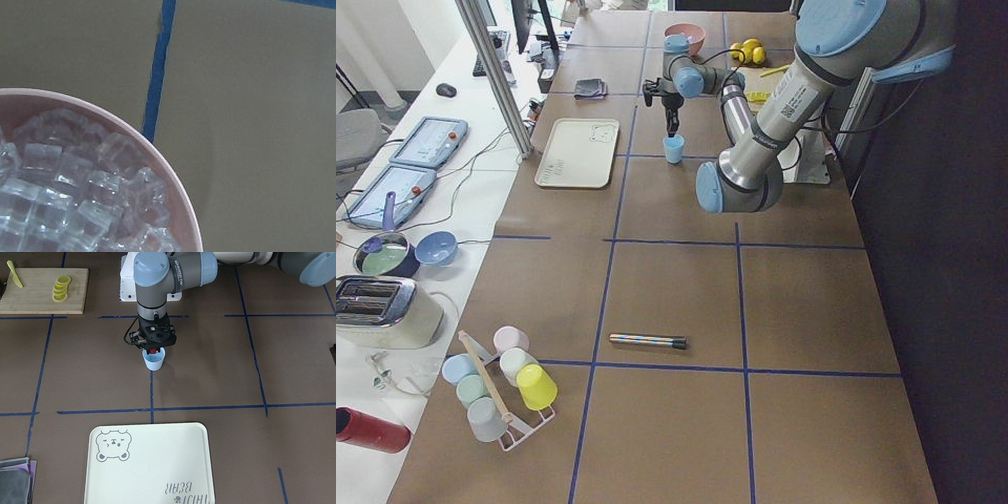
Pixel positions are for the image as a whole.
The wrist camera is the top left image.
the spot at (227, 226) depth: 13.7 in
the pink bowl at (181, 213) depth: 10.8 in
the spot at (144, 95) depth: 13.5 in
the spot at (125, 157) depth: 11.8 in
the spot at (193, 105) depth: 13.4 in
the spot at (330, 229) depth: 13.5 in
